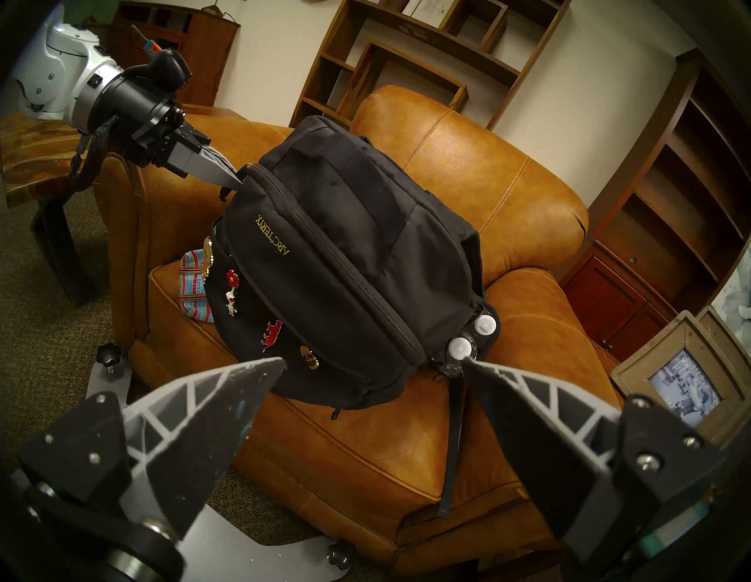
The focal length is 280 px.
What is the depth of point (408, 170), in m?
0.806
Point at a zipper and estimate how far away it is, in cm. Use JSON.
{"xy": [215, 245], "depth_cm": 28.1}
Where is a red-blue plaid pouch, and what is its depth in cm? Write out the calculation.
Position in the image: (194, 304)
Edge pixels: (187, 252), (197, 319)
Apparent span = √((197 − 187)² + (319 − 252)²) = 68 px
Physical span ≈ 9.4 cm
Depth = focal length × physical span / apparent span = 280 × 9.4 / 68 = 38.7 cm
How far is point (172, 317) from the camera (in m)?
0.388
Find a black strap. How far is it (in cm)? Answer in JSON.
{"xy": [455, 385], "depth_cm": 51.7}
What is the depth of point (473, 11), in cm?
131.1
